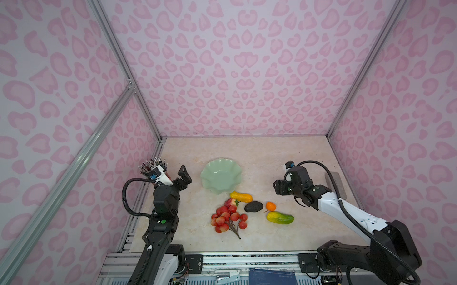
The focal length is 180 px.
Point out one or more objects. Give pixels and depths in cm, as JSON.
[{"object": "aluminium diagonal frame bar", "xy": [128, 92], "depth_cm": 89.3}]
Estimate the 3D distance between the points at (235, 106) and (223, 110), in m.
0.080
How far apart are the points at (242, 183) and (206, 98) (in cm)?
53.7
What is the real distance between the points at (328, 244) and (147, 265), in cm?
61.5
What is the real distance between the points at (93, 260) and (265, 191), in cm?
79.4
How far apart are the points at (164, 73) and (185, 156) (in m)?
0.489
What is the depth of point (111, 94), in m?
0.813
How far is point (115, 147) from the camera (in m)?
0.845
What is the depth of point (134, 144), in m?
0.998
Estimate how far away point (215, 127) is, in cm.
121.2
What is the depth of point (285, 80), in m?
0.971
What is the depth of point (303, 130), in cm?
123.1
